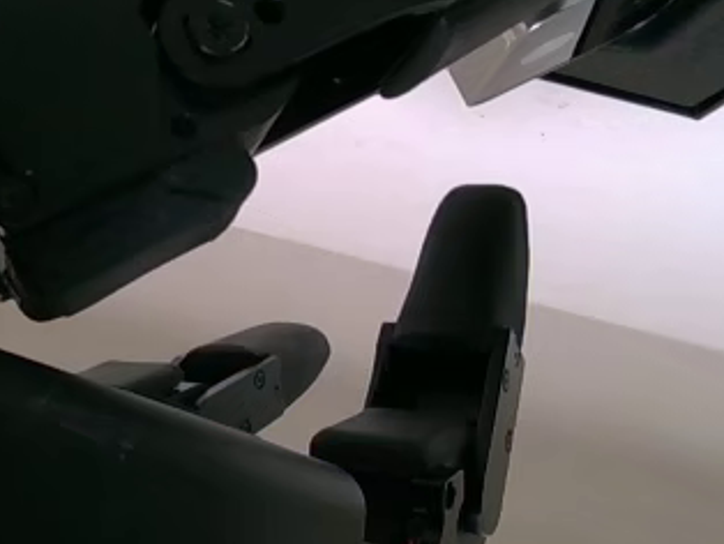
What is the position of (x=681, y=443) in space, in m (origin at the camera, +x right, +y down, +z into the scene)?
(0.347, 0.187, 1.019)

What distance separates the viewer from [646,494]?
3.489ft

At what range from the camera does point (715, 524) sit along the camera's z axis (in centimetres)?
107.2

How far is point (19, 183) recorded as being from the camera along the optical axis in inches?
3.01

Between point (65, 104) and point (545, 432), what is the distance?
3.246 feet

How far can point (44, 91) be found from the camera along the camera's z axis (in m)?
0.078

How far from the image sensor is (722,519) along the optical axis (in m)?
1.070

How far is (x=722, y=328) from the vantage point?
77.1cm

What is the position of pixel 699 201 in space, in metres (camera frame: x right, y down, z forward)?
(0.153, -0.032, 0.422)

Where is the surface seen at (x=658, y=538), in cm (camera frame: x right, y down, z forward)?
(33.9, 30.6, 107.5)

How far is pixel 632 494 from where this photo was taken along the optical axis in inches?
41.87

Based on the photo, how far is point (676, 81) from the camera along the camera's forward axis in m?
0.194

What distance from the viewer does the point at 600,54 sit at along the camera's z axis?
0.604 ft

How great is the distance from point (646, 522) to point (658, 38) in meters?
0.992

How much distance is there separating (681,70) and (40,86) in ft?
0.482
